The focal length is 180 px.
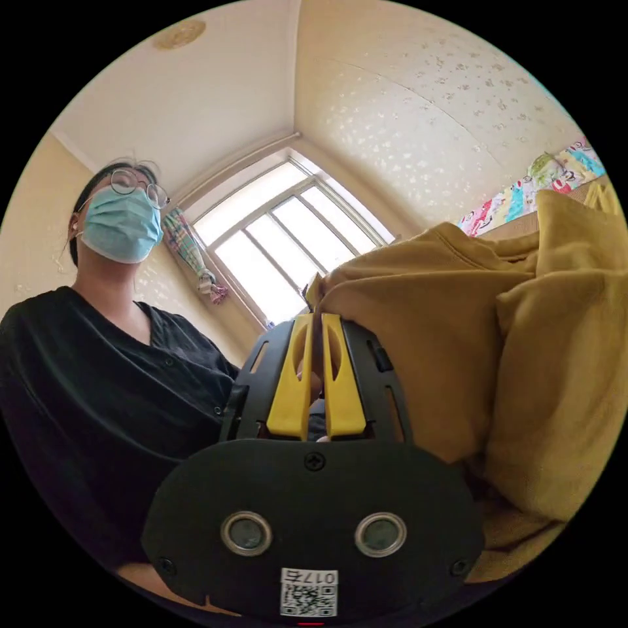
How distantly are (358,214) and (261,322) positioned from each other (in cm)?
185.2

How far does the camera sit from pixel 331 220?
7.276 ft

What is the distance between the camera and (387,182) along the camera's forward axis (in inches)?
69.03

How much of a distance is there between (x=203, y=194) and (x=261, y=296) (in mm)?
1849

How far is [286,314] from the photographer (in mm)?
2030

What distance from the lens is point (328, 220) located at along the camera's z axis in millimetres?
2214

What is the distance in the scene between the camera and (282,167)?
230.5cm

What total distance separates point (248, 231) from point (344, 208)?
1.327 m

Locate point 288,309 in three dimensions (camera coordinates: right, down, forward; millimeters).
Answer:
(-269, -133, 2038)

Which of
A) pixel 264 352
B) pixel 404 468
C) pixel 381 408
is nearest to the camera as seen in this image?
pixel 404 468

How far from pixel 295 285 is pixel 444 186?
1.938 m

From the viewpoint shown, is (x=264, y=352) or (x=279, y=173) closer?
(x=264, y=352)

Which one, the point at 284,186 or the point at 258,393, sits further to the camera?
the point at 284,186

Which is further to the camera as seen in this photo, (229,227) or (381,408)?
(229,227)

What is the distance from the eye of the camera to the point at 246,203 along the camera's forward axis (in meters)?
2.236

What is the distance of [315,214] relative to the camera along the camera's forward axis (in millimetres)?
2224

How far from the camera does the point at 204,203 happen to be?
2.103 metres

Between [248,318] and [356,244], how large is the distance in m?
1.594

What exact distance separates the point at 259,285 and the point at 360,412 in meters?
2.153

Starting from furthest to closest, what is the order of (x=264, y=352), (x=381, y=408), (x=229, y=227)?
(x=229, y=227)
(x=264, y=352)
(x=381, y=408)

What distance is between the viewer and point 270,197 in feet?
7.359

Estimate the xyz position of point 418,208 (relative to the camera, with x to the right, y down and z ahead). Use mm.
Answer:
(1239, -1319, 1694)

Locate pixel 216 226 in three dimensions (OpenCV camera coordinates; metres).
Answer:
(-1.354, -1.345, 2.180)
